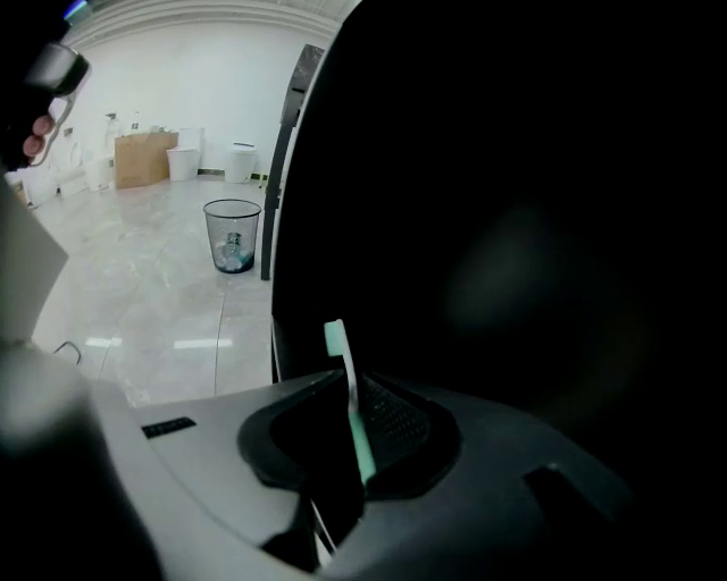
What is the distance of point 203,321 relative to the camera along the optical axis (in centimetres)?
45.9

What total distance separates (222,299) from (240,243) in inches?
9.09

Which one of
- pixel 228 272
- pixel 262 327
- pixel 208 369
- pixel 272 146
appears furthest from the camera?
pixel 272 146

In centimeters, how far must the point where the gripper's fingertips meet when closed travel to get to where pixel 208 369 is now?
51.1

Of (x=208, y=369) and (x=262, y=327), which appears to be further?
(x=262, y=327)

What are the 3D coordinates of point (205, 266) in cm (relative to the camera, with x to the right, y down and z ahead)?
(-67.7, -10.5, 62.9)

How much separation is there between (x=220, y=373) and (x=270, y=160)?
291.1 centimetres

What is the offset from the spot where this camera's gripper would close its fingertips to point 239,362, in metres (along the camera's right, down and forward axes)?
(-0.331, 0.162, 0.318)

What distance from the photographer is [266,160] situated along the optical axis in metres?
2.059

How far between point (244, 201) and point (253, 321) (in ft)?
1.761

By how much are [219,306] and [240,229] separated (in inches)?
11.74

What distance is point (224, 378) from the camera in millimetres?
374

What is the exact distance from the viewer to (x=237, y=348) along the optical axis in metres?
0.451

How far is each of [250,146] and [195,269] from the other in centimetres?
235.6

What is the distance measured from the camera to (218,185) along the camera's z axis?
1.553 metres

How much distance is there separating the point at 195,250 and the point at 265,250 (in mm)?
460

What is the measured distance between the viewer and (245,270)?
2.303 ft

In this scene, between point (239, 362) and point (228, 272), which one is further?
point (228, 272)

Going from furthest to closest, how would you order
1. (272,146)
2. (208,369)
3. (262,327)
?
(272,146)
(262,327)
(208,369)

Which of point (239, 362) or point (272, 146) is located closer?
point (239, 362)

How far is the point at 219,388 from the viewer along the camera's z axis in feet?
1.148

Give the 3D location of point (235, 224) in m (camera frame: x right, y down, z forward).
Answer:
(-0.438, -0.240, 0.537)

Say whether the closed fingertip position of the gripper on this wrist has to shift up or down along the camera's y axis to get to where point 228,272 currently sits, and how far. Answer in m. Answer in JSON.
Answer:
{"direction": "up", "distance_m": 0.125}

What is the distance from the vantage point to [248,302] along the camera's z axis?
23.25 inches

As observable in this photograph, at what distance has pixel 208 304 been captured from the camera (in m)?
0.511

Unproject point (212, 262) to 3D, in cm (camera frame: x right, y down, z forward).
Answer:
(-65.8, -12.4, 66.1)
